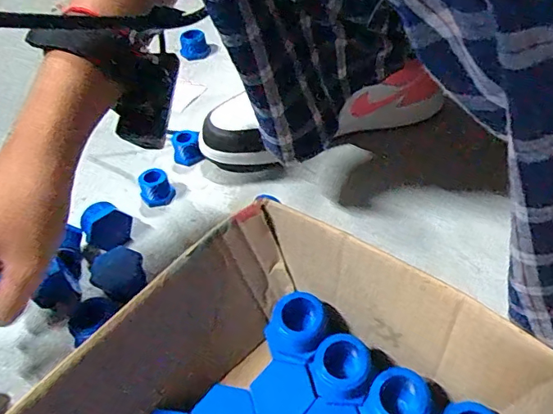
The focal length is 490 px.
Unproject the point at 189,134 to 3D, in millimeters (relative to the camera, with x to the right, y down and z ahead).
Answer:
(-86, -73, 489)

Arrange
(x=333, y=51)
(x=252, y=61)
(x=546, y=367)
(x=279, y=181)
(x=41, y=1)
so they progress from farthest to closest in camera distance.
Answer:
(x=41, y=1), (x=279, y=181), (x=333, y=51), (x=252, y=61), (x=546, y=367)

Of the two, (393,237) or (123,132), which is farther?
(393,237)

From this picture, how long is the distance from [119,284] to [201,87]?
27.8 cm

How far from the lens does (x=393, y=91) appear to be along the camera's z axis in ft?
1.493

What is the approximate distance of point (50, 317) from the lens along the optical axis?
0.392m

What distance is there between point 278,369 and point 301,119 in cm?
16.7

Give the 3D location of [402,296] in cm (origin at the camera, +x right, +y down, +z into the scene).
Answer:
(7.2, 5.1, 27.4)

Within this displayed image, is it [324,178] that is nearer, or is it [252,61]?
[252,61]

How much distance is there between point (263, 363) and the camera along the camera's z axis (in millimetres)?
337

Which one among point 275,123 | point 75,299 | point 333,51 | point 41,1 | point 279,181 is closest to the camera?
point 275,123

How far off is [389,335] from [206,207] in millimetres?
219

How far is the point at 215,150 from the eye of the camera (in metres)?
0.473

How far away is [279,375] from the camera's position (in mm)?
304

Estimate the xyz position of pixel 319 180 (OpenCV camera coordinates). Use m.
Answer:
(0.042, -0.026, 0.461)

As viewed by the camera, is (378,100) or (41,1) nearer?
(378,100)

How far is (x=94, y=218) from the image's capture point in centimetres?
41.8

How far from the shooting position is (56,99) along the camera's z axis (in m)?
0.300

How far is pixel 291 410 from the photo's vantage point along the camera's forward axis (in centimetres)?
29.3

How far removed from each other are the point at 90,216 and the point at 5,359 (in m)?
0.118

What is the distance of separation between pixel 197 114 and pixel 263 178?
0.164m

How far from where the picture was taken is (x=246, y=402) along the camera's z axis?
0.978 ft

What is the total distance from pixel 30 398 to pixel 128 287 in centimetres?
15.6
